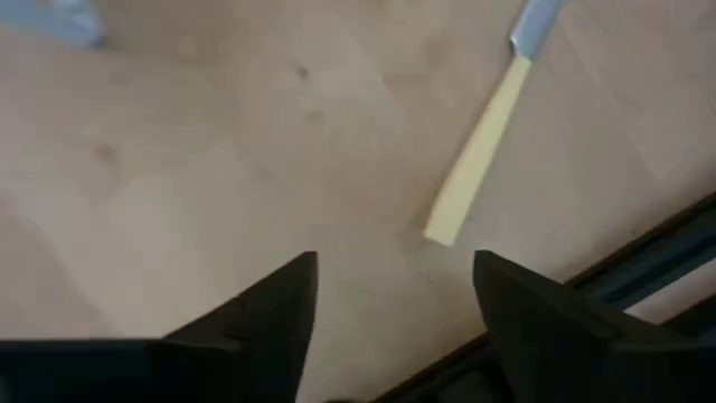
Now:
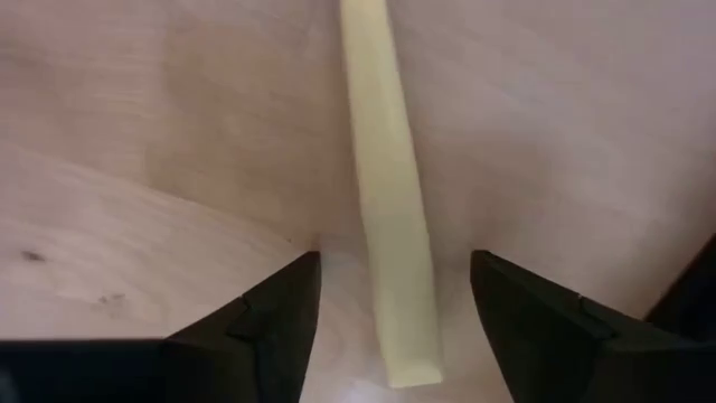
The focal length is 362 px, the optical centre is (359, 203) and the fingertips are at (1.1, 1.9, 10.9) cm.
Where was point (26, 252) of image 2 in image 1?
[302, 67]
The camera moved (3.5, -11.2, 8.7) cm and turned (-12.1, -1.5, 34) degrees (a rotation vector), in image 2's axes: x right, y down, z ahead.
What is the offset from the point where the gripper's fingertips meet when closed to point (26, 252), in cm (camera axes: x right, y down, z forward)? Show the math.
Match in image 1: (302, 67)
Lens distortion: small
Without the rotation = (302, 67) rotated by (12.1, 1.5, -34) degrees = (211, 37)
Parallax in y = 37 - 252 = -215 px
Pixels from centre = 37 - 203 = -166 px
Depth = (focal length * move down - pixels from centre * move ahead) / parallax = (362 * (-11.2) - (-166) * 8.7) / (-215) = (-4054.4 - (-1444.2)) / (-215) = -2610.2 / (-215) = 12.1 cm
Right of the camera ~ -11.3 cm
Down from the camera ~ 1.7 cm
From the fingertips = (right, down, depth) - fingertips = (-11.3, 1.7, 12.1) - (1.1, 1.9, 10.9) = (-12.4, -0.2, 1.2) cm
Is that point where the fingertips would close? no
